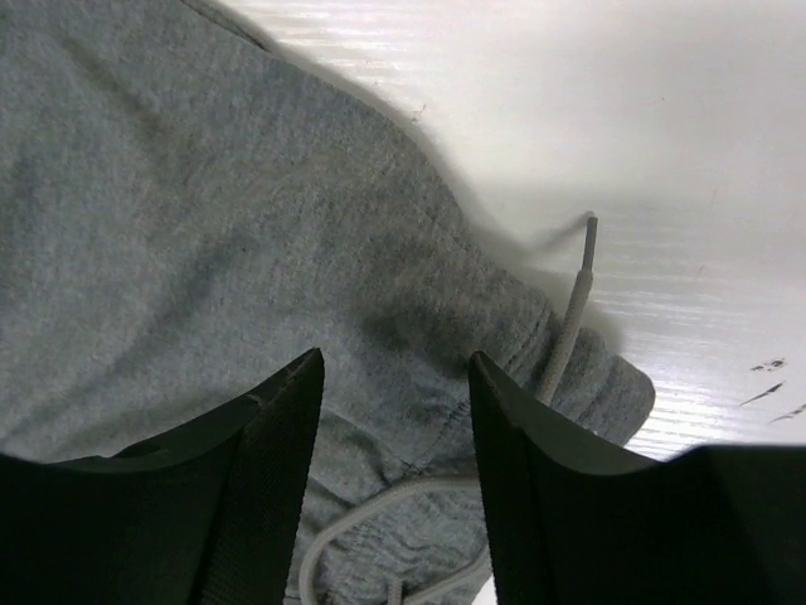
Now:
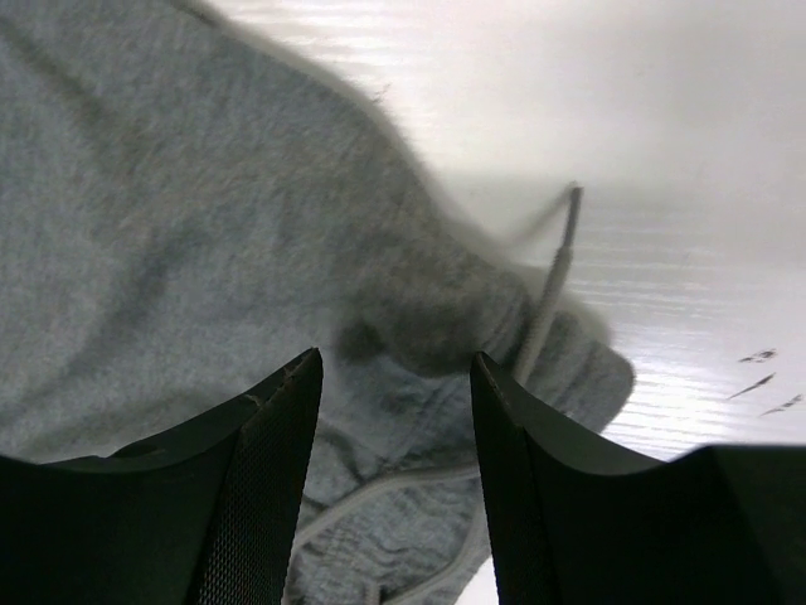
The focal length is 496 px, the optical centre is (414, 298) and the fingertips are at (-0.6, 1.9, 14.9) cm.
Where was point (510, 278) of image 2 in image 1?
[537, 295]
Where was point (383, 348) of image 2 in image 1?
[413, 358]
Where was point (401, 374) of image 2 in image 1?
[428, 386]
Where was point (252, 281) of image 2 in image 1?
[293, 285]
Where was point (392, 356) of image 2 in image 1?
[421, 366]
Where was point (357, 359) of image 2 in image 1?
[386, 368]
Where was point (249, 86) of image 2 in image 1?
[298, 105]
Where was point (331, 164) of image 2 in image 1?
[372, 178]
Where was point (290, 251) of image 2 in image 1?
[330, 258]
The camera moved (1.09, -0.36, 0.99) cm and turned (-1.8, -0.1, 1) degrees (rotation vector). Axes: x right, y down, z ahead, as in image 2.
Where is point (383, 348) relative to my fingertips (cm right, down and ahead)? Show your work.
Match in image 1: (413, 358)
Lens distortion: small
Without the rotation = (413, 358) rotated by (1.8, 0.1, -1) degrees = (415, 342)
Shift in x = 415 - 383 = 32 px
Pixels from centre = 415 - 414 = 1 px
Depth = (focal length × move right - pixels from centre × move ahead) / shift = (496 × 1.09 - 1 × 0.99) / 32 = (540.64 - 0.99) / 32 = 539.65 / 32 = 16.9 cm
Right of the camera = (x - centre x) × depth / focal length = (383 - 414) × 16.9 / 496 = -1.1 cm
Down from the camera = (y - centre y) × depth / focal length = (348 - 298) × 16.9 / 496 = 1.7 cm
From the fingertips = (right, down, depth) - fingertips = (-1.1, 1.7, 16.9) - (-0.6, 1.9, 14.9) = (-0.5, -0.2, 2.0) cm
Would closing now pinch that exact spot? maybe
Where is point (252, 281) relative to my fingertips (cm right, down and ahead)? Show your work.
Match in image 1: (293, 285)
Lens distortion: small
Without the rotation = (293, 285) rotated by (1.8, 0.1, -1) degrees = (293, 272)
Shift in x = 293 - 252 = 41 px
Pixels from centre = 293 - 414 = -121 px
Depth = (focal length × move right - pixels from centre × move ahead) / shift = (496 × 1.09 - (-121) × 0.99) / 41 = (540.64 - (-119.79)) / 41 = 660.43 / 41 = 16.1 cm
Right of the camera = (x - centre x) × depth / focal length = (252 - 414) × 16.1 / 496 = -5.3 cm
Down from the camera = (y - centre y) × depth / focal length = (281 - 298) × 16.1 / 496 = -0.6 cm
From the fingertips = (right, down, depth) - fingertips = (-5.3, -0.6, 16.1) - (-0.6, 1.9, 14.9) = (-4.7, -2.5, 1.2) cm
Would closing now pinch that exact spot? no
